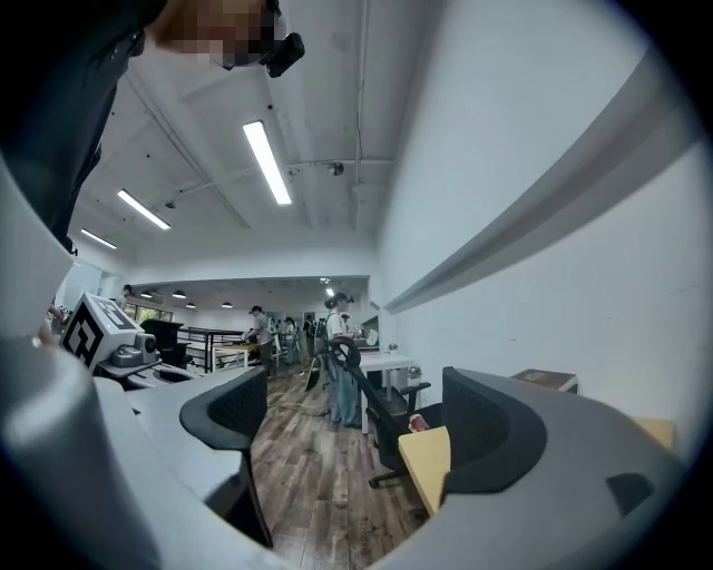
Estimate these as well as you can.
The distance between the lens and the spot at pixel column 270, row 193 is 2.51m.
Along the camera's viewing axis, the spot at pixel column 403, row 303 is 2.24m out.
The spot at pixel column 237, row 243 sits 3.18m from the camera.
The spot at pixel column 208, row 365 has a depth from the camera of 2.61m.
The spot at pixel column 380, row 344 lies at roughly 2.95m from the camera.
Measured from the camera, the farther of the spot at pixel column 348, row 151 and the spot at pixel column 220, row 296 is the spot at pixel column 220, row 296.
